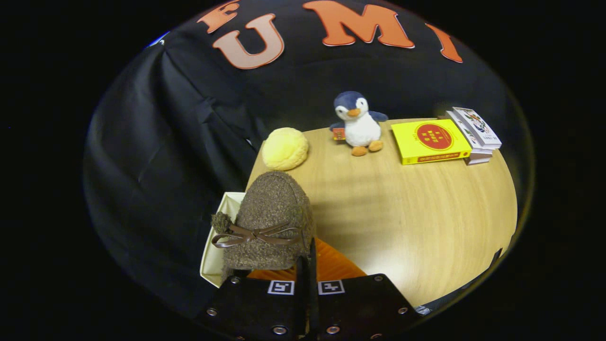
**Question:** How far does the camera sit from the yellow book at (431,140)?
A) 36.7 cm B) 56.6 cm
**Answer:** A)

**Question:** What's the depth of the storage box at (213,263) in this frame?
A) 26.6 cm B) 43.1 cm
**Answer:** A)

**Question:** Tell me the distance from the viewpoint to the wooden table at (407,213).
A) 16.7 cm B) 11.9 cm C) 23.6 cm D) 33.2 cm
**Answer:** D)

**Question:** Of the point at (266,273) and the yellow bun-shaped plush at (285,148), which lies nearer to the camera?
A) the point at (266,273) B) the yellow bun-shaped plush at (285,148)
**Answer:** A)

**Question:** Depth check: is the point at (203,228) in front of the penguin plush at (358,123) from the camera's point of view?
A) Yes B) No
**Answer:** B)

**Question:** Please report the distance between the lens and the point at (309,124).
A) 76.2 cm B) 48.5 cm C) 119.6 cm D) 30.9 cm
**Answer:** A)

